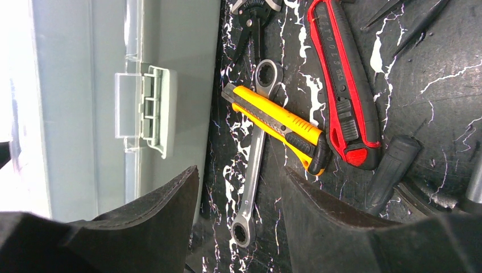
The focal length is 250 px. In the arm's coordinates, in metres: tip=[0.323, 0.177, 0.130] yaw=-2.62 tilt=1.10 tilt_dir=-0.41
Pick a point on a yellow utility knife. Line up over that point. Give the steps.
Yellow utility knife: at (278, 128)
Spot straight below the gripper: (319, 153)
Error right in the picture ≈ -0.045 m
Error up in the picture ≈ 0.021 m
Picture right, in the arm's axes = (cos(yaw), sin(yaw)) = (cos(-2.62), sin(-2.62)) = (-0.867, -0.498)
Picture up, in the arm's axes = (-sin(yaw), cos(yaw)) = (0.498, -0.867)
Move = error right · picture right + error up · picture up = -0.045 · (-0.867, -0.498) + 0.021 · (0.498, -0.867) = (0.049, 0.004) m
New position = tip + move = (0.323, 0.177) + (0.049, 0.004) = (0.372, 0.181) m
Distance to move = √(0.049² + 0.004²) = 0.049 m
Already lined up (within 0.02 m)? 0.049 ≥ 0.02, so no
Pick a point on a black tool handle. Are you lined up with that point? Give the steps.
Black tool handle: at (392, 170)
Spot straight below the gripper: (319, 153)
Error right in the picture ≈ 0.056 m
Error up in the picture ≈ -0.008 m
Picture right, in the arm's axes = (cos(yaw), sin(yaw)) = (cos(-2.62), sin(-2.62)) = (-0.867, -0.498)
Picture up, in the arm's axes = (-sin(yaw), cos(yaw)) = (0.498, -0.867)
Move = error right · picture right + error up · picture up = 0.056 · (-0.867, -0.498) + (-0.008) · (0.498, -0.867) = (-0.053, -0.021) m
New position = tip + move = (0.323, 0.177) + (-0.053, -0.021) = (0.270, 0.156) m
Distance to move = √((-0.053)² + (-0.021)²) = 0.057 m
Lined up (within 0.02 m)? 0.057 ≥ 0.02, so no
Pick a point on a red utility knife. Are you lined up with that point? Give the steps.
Red utility knife: at (343, 85)
Spot straight below the gripper: (319, 153)
Error right in the picture ≈ 0.020 m
Error up in the picture ≈ 0.057 m
Picture right, in the arm's axes = (cos(yaw), sin(yaw)) = (cos(-2.62), sin(-2.62)) = (-0.867, -0.498)
Picture up, in the arm's axes = (-sin(yaw), cos(yaw)) = (0.498, -0.867)
Move = error right · picture right + error up · picture up = 0.020 · (-0.867, -0.498) + 0.057 · (0.498, -0.867) = (0.011, -0.059) m
New position = tip + move = (0.323, 0.177) + (0.011, -0.059) = (0.334, 0.118) m
Distance to move = √(0.011² + (-0.059)²) = 0.060 m
Lined up (within 0.02 m)? 0.060 ≥ 0.02, so no
